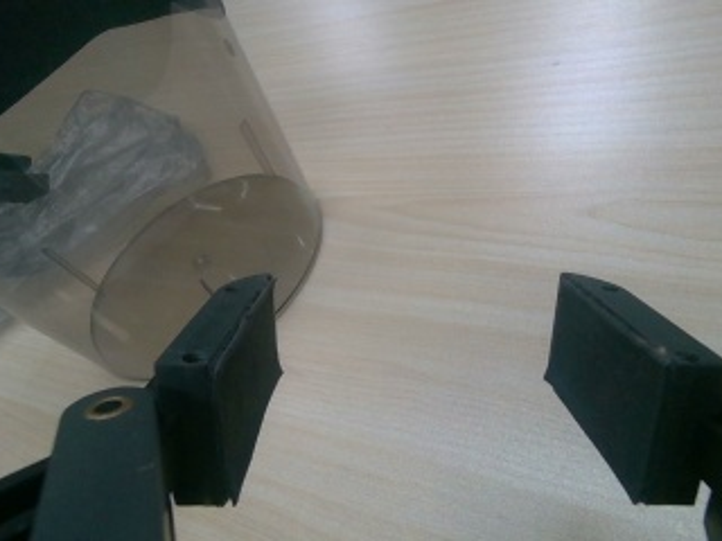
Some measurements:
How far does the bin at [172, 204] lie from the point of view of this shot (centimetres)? 18.6 centimetres.
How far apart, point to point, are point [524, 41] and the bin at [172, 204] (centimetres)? 24.2 centimetres.
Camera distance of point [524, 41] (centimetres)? 30.5 centimetres.
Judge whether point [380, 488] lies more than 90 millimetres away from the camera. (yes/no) Yes.
